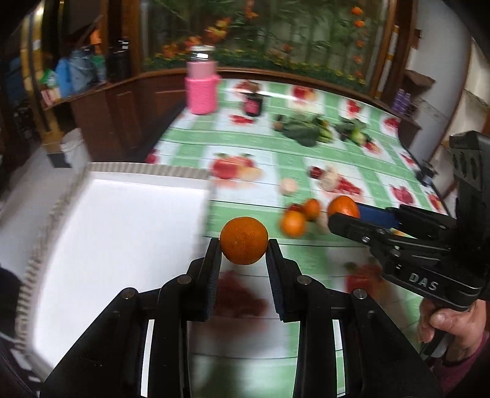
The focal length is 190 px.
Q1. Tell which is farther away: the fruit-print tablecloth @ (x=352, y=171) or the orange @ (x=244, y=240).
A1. The fruit-print tablecloth is the farther one.

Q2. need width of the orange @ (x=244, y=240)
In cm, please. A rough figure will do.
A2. 3 centimetres

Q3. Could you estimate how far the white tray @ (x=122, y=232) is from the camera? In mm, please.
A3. About 204 millimetres.

